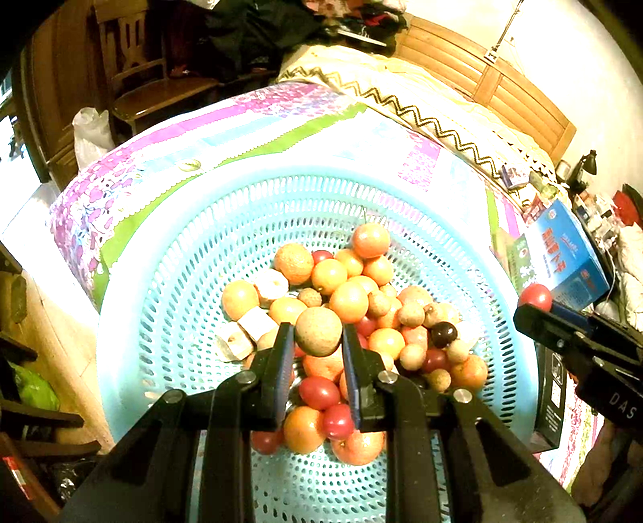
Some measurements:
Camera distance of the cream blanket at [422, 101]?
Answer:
68.8 cm
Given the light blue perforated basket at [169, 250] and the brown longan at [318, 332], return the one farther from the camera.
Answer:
the light blue perforated basket
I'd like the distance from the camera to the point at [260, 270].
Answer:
24.7 cm
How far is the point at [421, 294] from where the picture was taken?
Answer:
26.6 cm
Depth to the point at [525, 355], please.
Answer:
17.0 cm
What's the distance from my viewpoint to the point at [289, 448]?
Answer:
15.6 cm
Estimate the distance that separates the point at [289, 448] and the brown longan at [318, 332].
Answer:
12.2 cm
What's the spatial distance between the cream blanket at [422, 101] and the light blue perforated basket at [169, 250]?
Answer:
92.9 cm
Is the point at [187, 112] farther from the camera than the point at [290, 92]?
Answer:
yes
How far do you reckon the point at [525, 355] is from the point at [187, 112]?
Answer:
113.3 cm
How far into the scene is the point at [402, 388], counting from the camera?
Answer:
7.2 cm
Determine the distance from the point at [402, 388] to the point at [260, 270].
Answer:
20.0 cm
